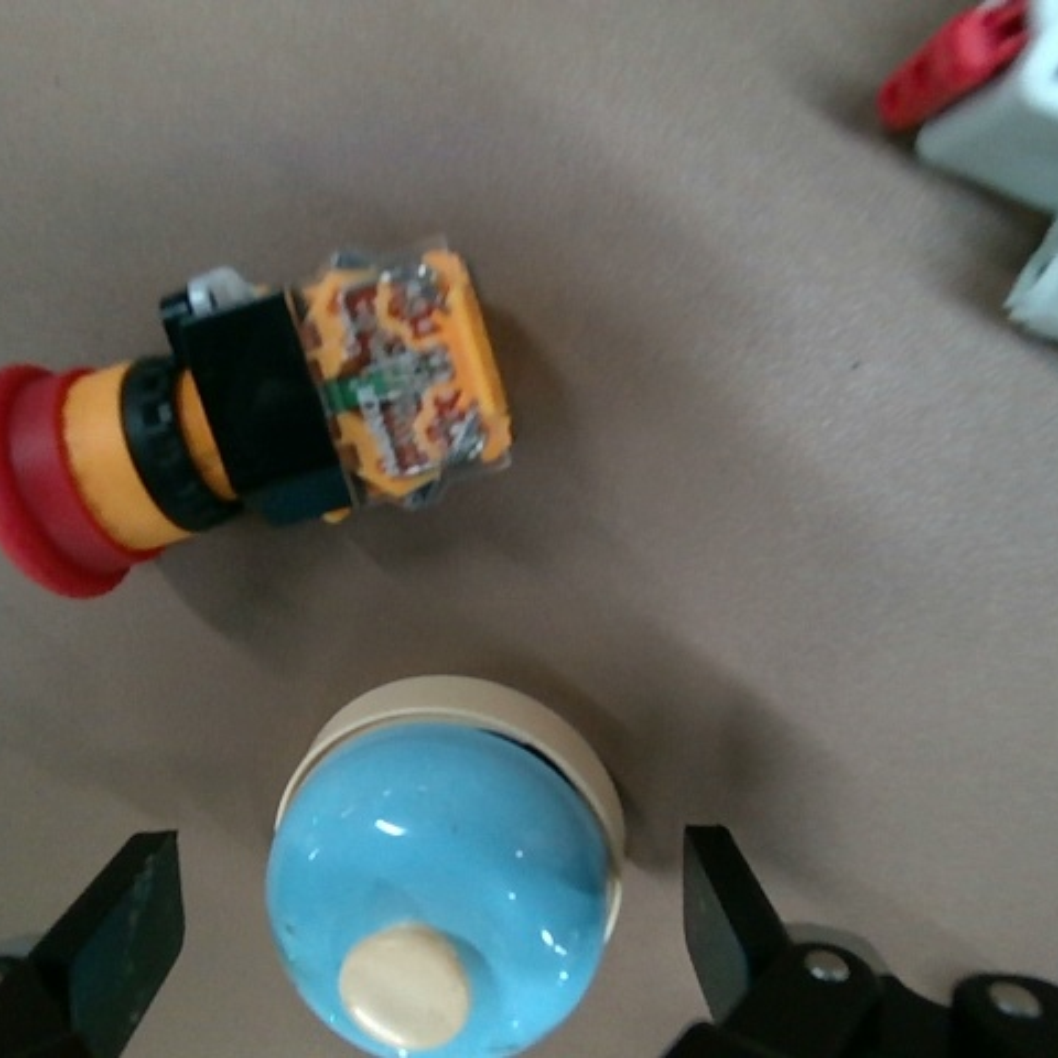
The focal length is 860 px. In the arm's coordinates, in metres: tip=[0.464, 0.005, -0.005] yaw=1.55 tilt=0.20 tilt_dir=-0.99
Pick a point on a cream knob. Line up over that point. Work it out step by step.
Cream knob: at (406, 986)
Where the gripper would land: (431, 842)
Error right in the picture: about 0.005 m (measured parallel to the ground, though from here the point appears left of the landing spot)
Error up in the picture: about 0.002 m
Picture right, in the arm's axes = (cos(yaw), sin(yaw)) = (cos(1.55), sin(1.55)) = (0.021, 1.000)
Picture up, in the arm's axes = (-sin(yaw), cos(yaw)) = (-1.000, 0.021)
Move = error right * picture right + error up * picture up = 0.005 * (0.021, 1.000) + 0.002 * (-1.000, 0.021) = (-0.002, 0.005) m
New position = tip + move = (0.464, 0.005) + (-0.002, 0.005) = (0.462, 0.010) m
Length of the move = sqrt((-0.002)^2 + 0.005^2) = 0.005 m
Lined up before moving (within 0.02 m)? 0.005 < 0.02, so yes
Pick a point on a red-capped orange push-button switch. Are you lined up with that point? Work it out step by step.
Red-capped orange push-button switch: at (219, 444)
Where the gripper would land: (431, 842)
Error right in the picture: about -0.022 m
Error up in the picture: about 0.081 m
Picture right, in the arm's axes = (cos(yaw), sin(yaw)) = (cos(1.55), sin(1.55)) = (0.021, 1.000)
Picture up, in the arm's axes = (-sin(yaw), cos(yaw)) = (-1.000, 0.021)
Move = error right * picture right + error up * picture up = -0.022 * (0.021, 1.000) + 0.081 * (-1.000, 0.021) = (-0.081, -0.020) m
New position = tip + move = (0.464, 0.005) + (-0.081, -0.020) = (0.383, -0.015) m
Length of the move = sqrt((-0.081)^2 + (-0.020)^2) = 0.083 m
Lined up (within 0.02 m)? 0.083 >= 0.02, so no
